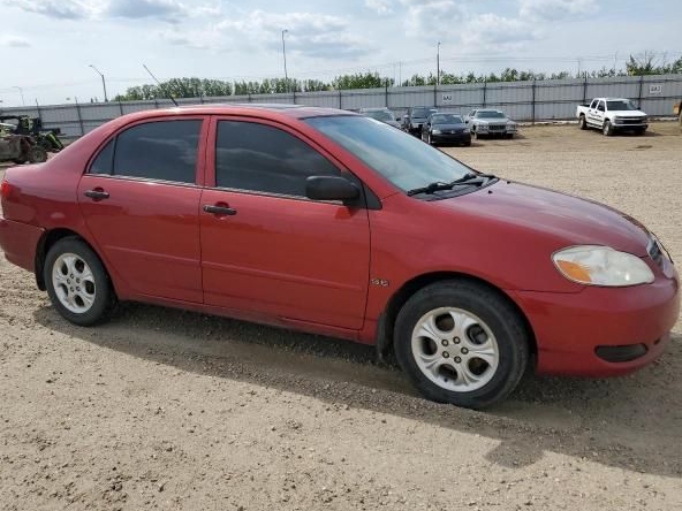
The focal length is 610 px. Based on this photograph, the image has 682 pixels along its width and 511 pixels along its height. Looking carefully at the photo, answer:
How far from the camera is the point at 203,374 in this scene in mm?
3870

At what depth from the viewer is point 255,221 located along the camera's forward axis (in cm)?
373

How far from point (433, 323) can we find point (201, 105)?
2239 mm

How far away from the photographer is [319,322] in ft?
12.1

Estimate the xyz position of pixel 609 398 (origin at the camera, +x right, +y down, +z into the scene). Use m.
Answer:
(1.54, 0.82, 3.52)

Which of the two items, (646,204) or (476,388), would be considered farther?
(646,204)

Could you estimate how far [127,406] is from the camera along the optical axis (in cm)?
346

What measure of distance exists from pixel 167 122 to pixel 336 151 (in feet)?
4.51

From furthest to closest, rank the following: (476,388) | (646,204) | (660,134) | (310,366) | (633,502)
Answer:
(660,134) > (646,204) > (310,366) > (476,388) > (633,502)

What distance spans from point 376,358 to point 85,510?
2043 mm

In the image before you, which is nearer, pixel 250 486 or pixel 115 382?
pixel 250 486

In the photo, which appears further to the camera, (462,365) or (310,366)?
(310,366)

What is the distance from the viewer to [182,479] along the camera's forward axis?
278 centimetres

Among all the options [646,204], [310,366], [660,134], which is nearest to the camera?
[310,366]

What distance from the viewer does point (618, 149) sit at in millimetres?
20608

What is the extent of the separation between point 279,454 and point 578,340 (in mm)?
1588

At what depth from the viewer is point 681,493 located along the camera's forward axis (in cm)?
264

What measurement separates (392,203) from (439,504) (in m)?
1.58

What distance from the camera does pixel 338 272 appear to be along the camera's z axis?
3518mm

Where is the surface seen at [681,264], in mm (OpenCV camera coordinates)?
(3286, 83, 5942)

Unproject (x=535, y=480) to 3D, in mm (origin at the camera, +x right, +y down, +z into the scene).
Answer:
(863, 1001, 2732)

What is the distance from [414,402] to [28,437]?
2055 millimetres

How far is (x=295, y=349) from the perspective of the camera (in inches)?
167
